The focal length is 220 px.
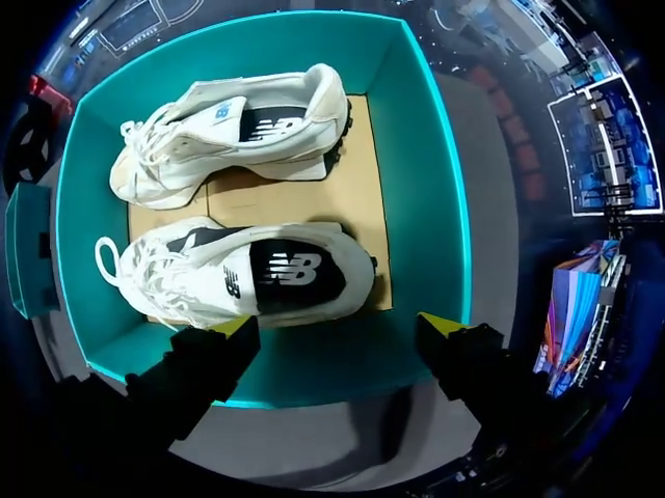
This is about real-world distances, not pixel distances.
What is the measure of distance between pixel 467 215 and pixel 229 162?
0.598 feet

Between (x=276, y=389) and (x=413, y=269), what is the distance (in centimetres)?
15.9

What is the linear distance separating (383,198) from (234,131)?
0.18 meters

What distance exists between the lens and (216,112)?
14.4cm

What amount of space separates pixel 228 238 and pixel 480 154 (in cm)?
37.9

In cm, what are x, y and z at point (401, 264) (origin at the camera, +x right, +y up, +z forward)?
(6.8, -2.7, 22.7)

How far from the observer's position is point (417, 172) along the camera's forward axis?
0.566 feet

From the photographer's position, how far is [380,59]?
0.582 ft

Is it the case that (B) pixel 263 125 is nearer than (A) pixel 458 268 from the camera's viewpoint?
No

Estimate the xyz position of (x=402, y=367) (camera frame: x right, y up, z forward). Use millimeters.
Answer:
(48, -96, 138)

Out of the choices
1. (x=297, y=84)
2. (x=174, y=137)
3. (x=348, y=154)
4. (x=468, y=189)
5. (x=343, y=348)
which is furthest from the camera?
(x=468, y=189)

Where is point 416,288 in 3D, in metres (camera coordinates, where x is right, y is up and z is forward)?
(0.075, -0.048, 0.198)

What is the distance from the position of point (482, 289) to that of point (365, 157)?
275 mm

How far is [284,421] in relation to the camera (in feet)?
0.82

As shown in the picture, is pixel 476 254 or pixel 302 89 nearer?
pixel 302 89

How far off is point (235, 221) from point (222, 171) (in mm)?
63

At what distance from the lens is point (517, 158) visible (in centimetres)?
31.2

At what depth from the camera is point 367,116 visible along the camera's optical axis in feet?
0.83

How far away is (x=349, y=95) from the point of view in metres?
0.25

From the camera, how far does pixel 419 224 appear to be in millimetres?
182

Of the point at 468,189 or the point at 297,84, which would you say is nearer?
the point at 297,84

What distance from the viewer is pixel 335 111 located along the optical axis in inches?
5.73

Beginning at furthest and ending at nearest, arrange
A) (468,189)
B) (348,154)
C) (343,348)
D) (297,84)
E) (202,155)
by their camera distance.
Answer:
(468,189) > (348,154) > (343,348) > (297,84) > (202,155)
